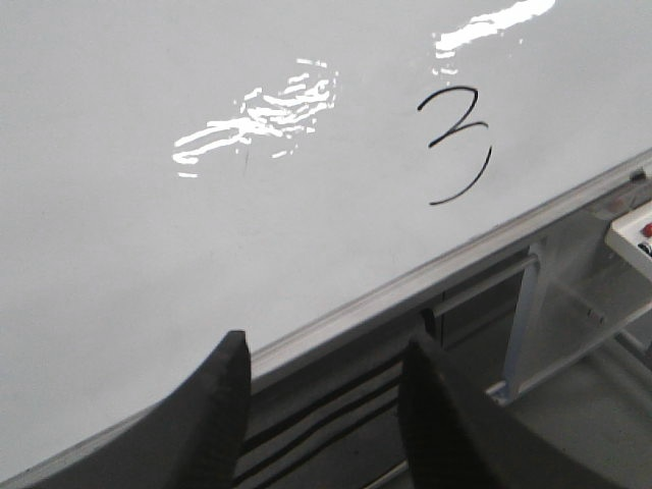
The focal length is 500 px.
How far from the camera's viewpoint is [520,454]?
2.78 inches

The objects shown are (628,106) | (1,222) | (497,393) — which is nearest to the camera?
(1,222)

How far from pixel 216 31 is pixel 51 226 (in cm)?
16.1

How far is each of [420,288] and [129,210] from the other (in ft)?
0.724

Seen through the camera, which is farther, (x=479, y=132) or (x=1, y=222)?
(x=479, y=132)

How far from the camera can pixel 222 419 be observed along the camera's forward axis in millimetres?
84

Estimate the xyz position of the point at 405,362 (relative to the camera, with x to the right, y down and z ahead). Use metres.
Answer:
(0.017, 0.030, 0.109)

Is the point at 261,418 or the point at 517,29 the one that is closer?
the point at 517,29

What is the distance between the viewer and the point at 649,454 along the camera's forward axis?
1.066m

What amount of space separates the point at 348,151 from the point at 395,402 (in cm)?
32.1

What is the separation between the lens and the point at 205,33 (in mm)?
326

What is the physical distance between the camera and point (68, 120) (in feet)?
1.012

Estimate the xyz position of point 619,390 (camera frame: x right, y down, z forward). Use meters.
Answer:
(0.678, 0.386, 1.173)

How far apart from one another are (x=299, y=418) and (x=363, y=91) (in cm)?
31.1

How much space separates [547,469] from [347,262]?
30.9cm

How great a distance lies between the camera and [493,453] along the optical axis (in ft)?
0.231

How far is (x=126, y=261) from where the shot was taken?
0.326 meters

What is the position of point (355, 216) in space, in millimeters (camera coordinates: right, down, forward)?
(21, -6, 374)

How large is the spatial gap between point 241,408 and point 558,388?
1.271m

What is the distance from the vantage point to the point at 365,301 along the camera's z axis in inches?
15.15

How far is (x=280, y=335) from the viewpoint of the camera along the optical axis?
366mm

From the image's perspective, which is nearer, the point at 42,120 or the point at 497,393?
the point at 42,120

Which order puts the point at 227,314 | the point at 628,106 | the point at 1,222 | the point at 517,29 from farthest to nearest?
the point at 628,106 → the point at 517,29 → the point at 227,314 → the point at 1,222
